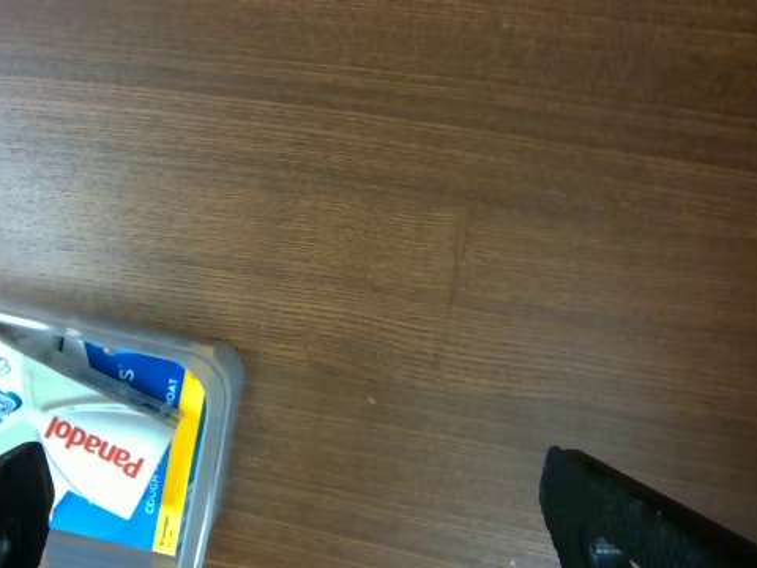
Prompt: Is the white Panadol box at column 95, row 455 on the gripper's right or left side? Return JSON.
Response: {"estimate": "left"}

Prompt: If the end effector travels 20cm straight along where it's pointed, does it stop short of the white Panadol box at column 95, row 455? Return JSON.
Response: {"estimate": false}

